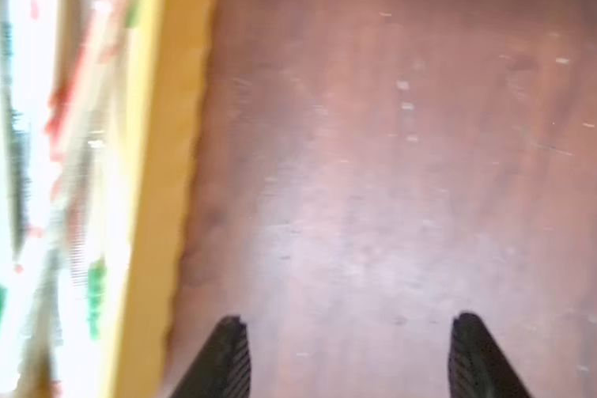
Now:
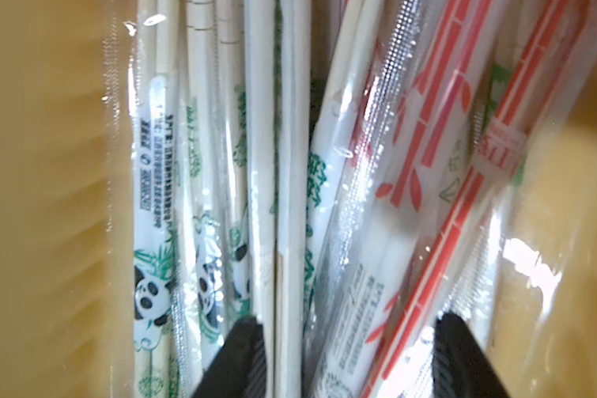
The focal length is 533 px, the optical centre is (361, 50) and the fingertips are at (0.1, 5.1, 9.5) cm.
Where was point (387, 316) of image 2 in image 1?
[54, 112]
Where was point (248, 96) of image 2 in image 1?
out of view
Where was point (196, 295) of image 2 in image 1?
out of view
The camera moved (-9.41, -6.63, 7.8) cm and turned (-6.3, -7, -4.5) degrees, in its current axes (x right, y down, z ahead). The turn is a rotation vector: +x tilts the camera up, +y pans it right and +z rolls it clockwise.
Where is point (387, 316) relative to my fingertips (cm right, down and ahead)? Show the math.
Same point in image 1: (54, 112)
Lens distortion: small
Without the rotation = (54, 112) rotated by (6.3, 7, 4.5) degrees = (135, 31)
Disparity in y = 31 - 316 = -285 px
Pixels from centre = 31 - 50 = -19 px
Depth = (focal length * move down - pixels from centre * move ahead) / disparity = (533 * (-6.63) - (-19) * 7.8) / (-285) = (-3533.79 - (-148.2)) / (-285) = -3385.59 / (-285) = 11.9 cm
Right of the camera ≈ 0.6 cm
Down from the camera ≈ 5.6 cm
Offset = (right, down, depth) - fingertips = (0.6, 5.6, 11.9) - (0.1, 5.1, 9.5) = (0.5, 0.5, 2.4) cm
Would the fingertips close on that exact spot? no
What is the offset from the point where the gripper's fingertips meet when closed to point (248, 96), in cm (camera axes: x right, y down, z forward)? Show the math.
Same point in image 1: out of view, so can't triangulate
Depth ≈ 12.8 cm
Right of the camera = (x - centre x) * depth / focal length = (248 - 361) * 12.8 / 533 = -2.7 cm
Down from the camera = (y - centre y) * depth / focal length = (96 - 50) * 12.8 / 533 = 1.1 cm
Offset = (right, down, depth) - fingertips = (-2.7, 1.1, 12.8) - (0.1, 5.1, 9.5) = (-2.8, -4.0, 3.3) cm
Would the fingertips close on that exact spot? no
